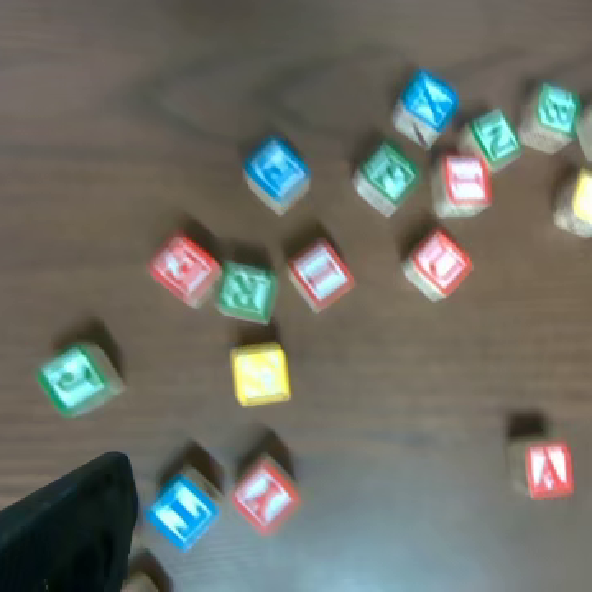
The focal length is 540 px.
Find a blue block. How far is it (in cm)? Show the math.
Pixel: (186, 512)
Edge pixels: (162, 532), (203, 491)
Size in the image = √((203 − 162)² + (532 − 491)²) = 58 px
True size ≈ 3.1 cm
Distance = focal length × true size ÷ size in the image = 540 × 3.1 ÷ 58 = 28.9 cm
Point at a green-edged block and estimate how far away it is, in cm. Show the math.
Pixel: (247, 282)
Edge pixels: (220, 287), (275, 298)
Size in the image = √((275 − 220)² + (298 − 287)²) = 56 px
True size ≈ 3.3 cm
Distance = focal length × true size ÷ size in the image = 540 × 3.3 ÷ 56 = 31.8 cm
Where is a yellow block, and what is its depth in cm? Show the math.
Pixel: (259, 360)
Edge pixels: (257, 346), (264, 403)
Size in the image = √((264 − 257)² + (403 − 346)²) = 57 px
True size ≈ 3.4 cm
Distance = focal length × true size ÷ size in the image = 540 × 3.4 ÷ 57 = 32.2 cm
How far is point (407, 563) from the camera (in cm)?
35.1
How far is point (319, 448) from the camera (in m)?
0.350
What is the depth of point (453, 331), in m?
0.374
